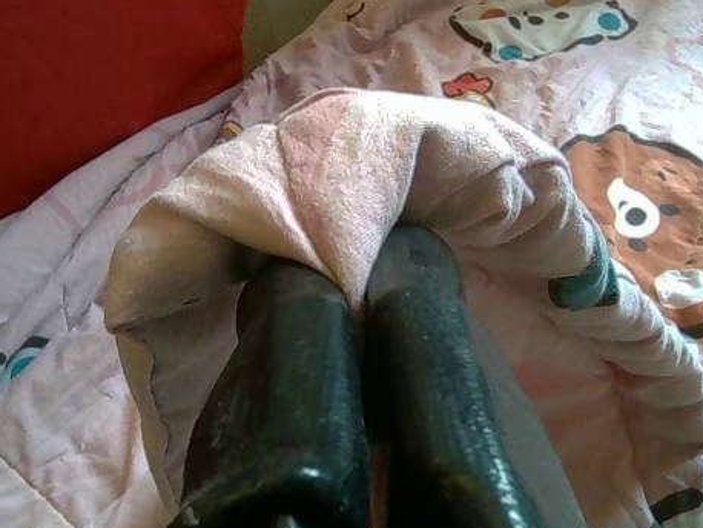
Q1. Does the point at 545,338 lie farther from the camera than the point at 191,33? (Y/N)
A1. N

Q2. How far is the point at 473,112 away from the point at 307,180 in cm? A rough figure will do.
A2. 3

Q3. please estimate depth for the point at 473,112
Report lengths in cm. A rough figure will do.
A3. 10

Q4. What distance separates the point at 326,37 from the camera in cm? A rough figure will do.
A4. 73

